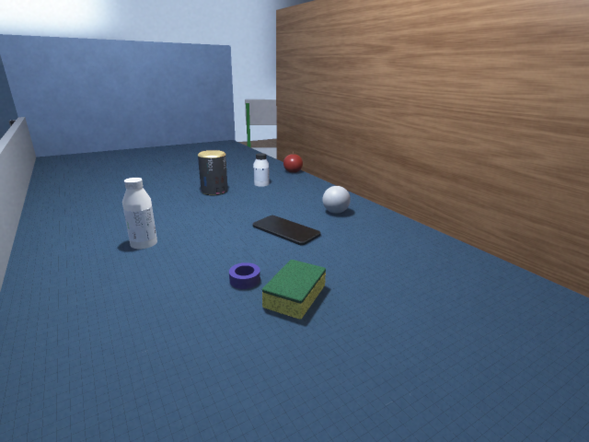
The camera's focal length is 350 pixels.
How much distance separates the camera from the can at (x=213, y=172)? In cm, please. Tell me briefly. Around 93.6 centimetres.
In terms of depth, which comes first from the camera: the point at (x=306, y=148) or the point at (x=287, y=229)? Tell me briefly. The nearer one is the point at (x=287, y=229).
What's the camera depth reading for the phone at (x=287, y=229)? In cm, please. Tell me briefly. Roughly 75.0 centimetres.
